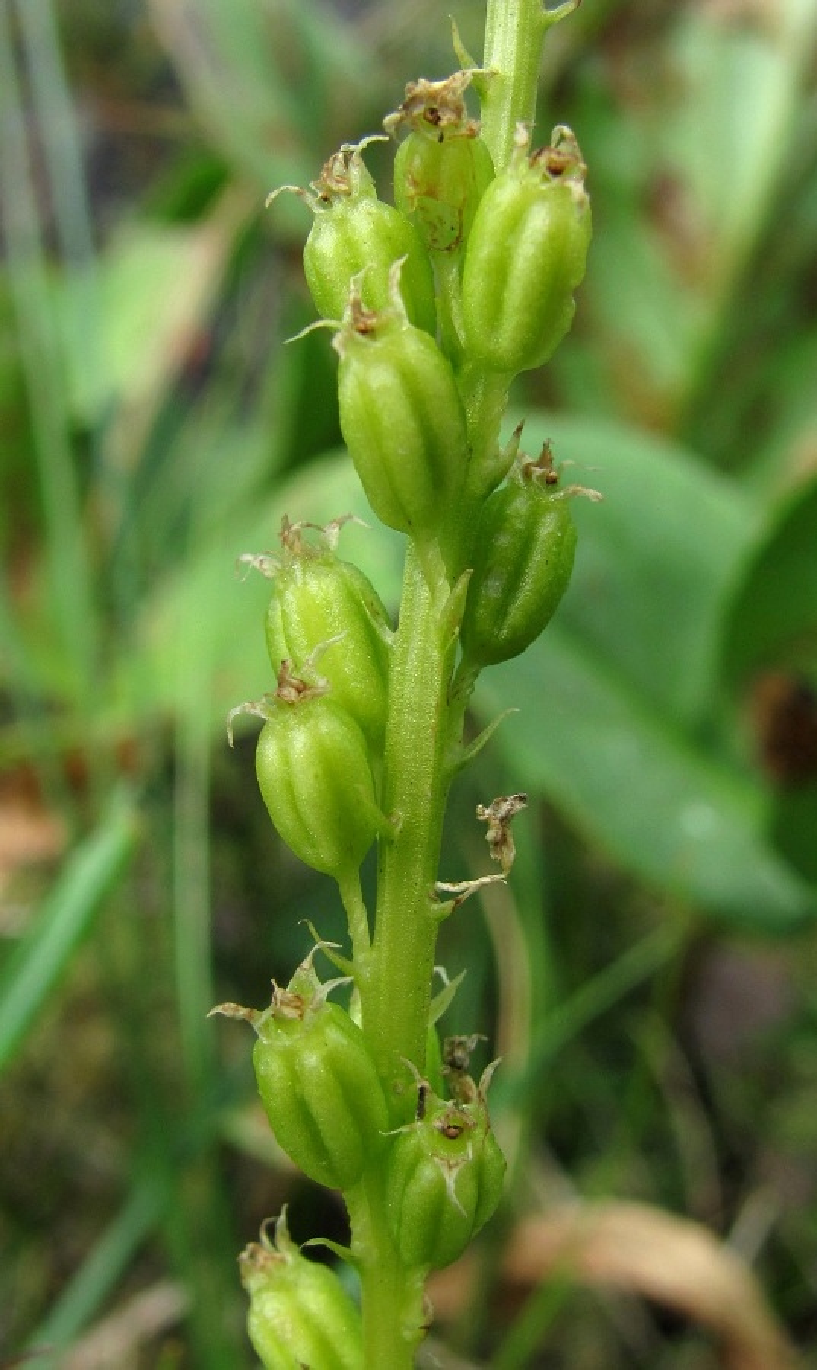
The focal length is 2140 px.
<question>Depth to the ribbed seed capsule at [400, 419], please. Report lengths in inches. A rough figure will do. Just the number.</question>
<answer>2</answer>
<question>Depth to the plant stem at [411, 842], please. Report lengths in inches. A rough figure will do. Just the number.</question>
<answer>2</answer>
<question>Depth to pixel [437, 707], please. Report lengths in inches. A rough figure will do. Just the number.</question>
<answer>2</answer>
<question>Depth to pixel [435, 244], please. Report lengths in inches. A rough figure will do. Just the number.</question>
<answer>2</answer>
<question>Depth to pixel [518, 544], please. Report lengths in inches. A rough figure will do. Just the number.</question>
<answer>2</answer>
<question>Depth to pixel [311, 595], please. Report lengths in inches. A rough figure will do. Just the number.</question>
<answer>2</answer>
